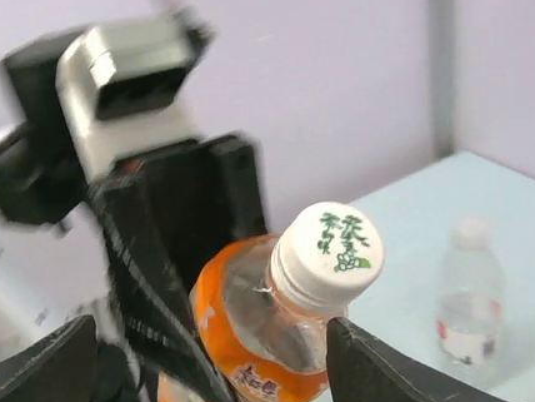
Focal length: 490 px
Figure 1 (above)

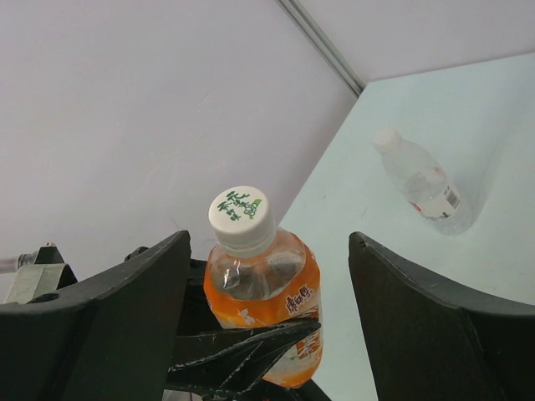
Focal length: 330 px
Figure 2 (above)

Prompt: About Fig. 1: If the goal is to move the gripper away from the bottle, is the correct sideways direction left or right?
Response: left

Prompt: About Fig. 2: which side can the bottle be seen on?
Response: right

